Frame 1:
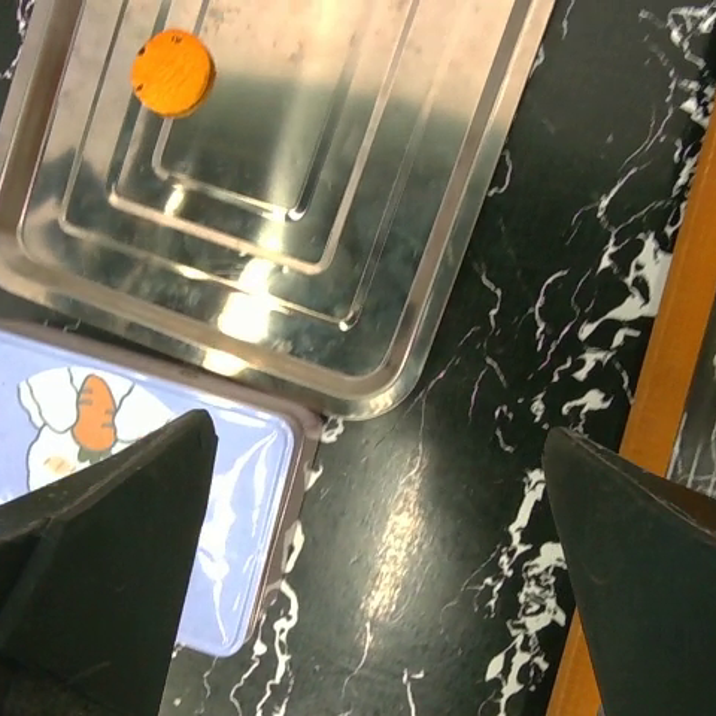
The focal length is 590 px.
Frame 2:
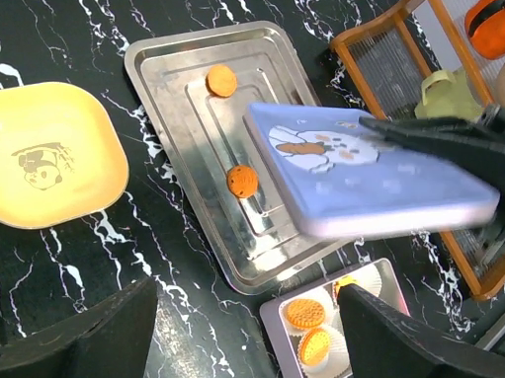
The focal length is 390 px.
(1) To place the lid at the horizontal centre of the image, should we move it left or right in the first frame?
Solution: right
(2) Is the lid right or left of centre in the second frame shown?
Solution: right
